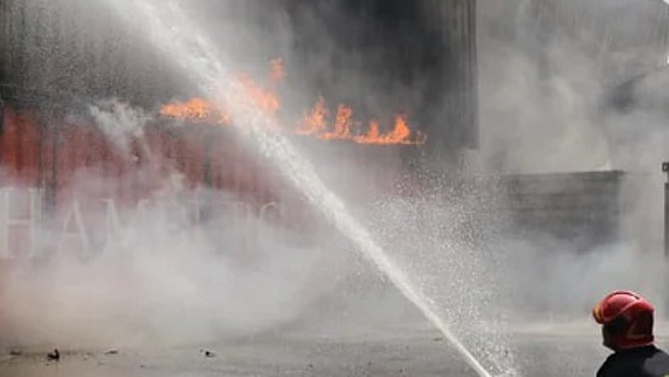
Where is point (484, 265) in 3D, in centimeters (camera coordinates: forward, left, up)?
(1623, -219, -111)

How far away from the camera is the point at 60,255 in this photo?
11.0 metres

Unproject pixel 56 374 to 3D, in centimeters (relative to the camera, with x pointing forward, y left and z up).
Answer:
(897, 227, -151)

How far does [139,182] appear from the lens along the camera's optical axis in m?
11.8

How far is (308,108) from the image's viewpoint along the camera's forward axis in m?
14.4

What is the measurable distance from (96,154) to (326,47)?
437 cm

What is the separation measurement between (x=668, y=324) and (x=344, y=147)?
4.73 m

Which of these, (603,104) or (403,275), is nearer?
(403,275)

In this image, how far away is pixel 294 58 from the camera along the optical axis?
14264 mm

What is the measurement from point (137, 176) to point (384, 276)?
171 inches

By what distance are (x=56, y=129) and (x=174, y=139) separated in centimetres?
156

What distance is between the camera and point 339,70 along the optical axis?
48.9 feet

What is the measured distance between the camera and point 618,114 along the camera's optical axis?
70.8 feet

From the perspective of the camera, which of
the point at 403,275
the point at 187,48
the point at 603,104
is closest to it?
the point at 187,48

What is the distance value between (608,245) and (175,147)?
6.62 m

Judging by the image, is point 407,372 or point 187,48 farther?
point 187,48

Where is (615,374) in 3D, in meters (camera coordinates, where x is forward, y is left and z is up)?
(4.01, -1.00, -0.66)

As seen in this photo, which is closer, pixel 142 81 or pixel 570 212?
pixel 142 81

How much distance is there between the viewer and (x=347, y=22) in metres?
15.2

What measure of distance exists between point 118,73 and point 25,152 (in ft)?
4.96

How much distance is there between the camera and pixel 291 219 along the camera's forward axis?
13.8 metres

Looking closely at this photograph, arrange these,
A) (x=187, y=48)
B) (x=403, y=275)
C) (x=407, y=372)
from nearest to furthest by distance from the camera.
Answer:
(x=407, y=372), (x=187, y=48), (x=403, y=275)

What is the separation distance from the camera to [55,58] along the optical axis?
11.2m
